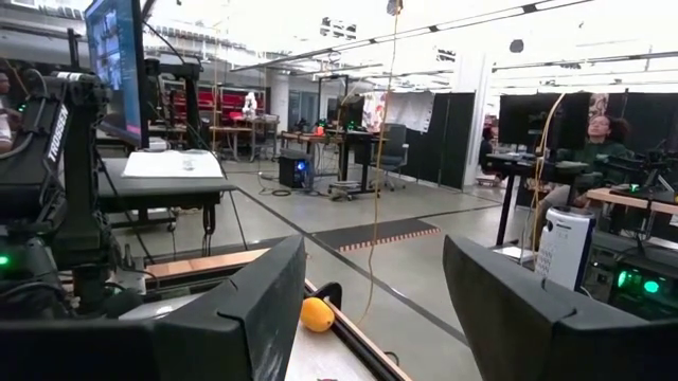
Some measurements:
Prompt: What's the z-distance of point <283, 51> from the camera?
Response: ~536 cm

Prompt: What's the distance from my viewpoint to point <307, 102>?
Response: ~581 cm

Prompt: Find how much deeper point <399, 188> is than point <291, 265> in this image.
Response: ~548 cm

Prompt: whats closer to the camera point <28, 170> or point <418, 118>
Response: point <28, 170>

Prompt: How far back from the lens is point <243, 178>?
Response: ~536 cm

